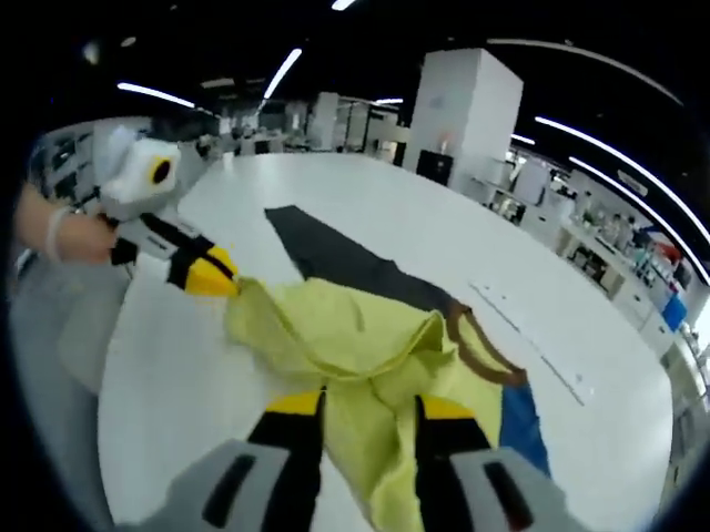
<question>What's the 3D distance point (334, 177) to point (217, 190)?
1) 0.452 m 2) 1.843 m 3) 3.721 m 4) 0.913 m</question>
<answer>1</answer>
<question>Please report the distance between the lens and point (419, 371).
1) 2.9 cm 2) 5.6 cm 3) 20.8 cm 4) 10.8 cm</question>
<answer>3</answer>
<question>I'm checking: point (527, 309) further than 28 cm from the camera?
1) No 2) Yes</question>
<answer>2</answer>
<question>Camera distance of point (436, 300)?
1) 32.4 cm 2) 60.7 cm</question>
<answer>1</answer>
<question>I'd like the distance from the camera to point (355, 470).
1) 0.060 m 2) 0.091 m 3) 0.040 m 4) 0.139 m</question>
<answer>4</answer>
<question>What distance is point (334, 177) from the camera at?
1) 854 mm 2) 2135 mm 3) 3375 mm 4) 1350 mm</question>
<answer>1</answer>
